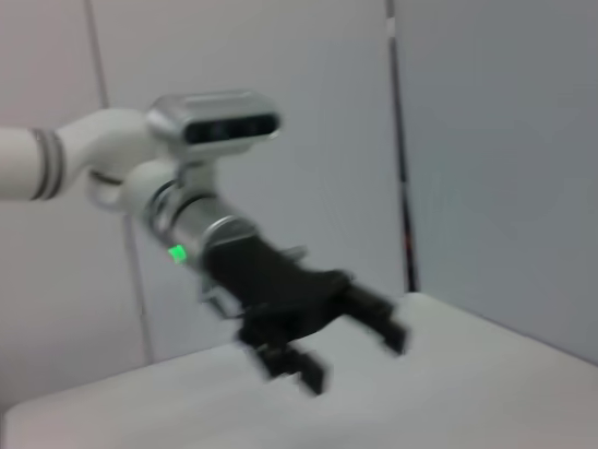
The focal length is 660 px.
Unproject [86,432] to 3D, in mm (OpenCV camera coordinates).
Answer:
(-231, 226, 734)

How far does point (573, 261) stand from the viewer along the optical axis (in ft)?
2.317

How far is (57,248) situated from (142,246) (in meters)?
0.101

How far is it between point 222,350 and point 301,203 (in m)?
0.230

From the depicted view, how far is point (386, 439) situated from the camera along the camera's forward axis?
2.070 feet

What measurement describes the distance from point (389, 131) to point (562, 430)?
0.495m

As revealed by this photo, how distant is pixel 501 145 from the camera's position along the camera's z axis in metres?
0.771

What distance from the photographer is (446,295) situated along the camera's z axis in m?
0.960

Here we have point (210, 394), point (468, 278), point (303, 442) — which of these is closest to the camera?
point (303, 442)

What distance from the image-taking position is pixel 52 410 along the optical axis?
2.637ft

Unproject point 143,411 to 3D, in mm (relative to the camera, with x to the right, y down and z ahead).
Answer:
(-177, 213, 764)

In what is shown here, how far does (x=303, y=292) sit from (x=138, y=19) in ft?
1.568

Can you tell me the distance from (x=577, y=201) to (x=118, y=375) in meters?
0.604

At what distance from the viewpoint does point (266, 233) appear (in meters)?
0.921

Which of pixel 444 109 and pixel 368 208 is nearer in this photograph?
pixel 444 109

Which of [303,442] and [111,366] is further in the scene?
[111,366]

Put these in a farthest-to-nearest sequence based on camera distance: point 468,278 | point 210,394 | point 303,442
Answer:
point 468,278 → point 210,394 → point 303,442

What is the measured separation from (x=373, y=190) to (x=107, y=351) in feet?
1.406

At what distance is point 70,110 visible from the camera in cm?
79.7

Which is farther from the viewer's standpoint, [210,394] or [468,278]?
[468,278]

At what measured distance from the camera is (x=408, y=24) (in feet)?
2.928

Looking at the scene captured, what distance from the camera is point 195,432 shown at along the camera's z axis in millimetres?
700

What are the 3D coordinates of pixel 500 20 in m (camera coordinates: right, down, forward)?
(0.222, -0.225, 0.727)
